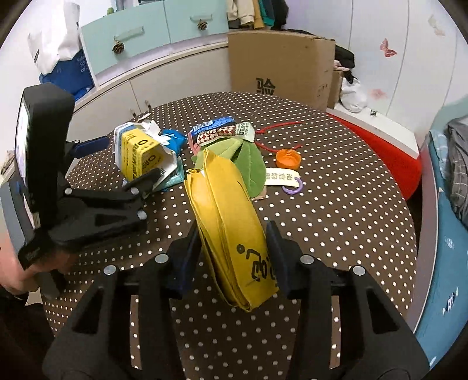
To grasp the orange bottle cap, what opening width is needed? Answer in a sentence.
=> The orange bottle cap is approximately 3.0 centimetres in width.
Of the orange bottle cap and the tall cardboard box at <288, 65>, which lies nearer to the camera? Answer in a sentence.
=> From the camera's viewpoint, the closer of the orange bottle cap and the tall cardboard box at <288, 65> is the orange bottle cap.
